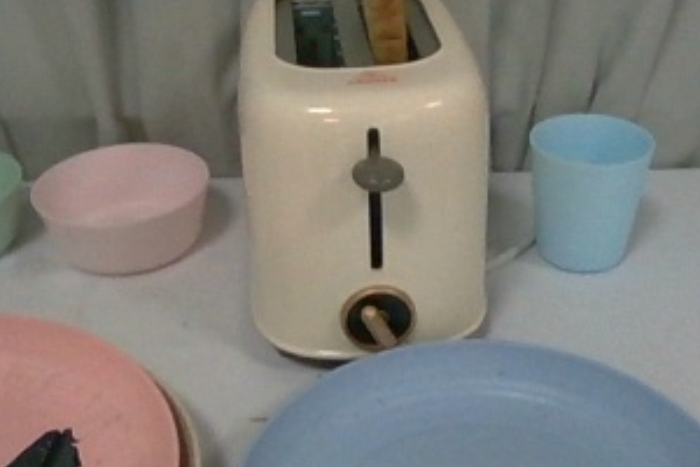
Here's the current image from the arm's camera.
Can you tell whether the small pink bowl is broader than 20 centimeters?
no

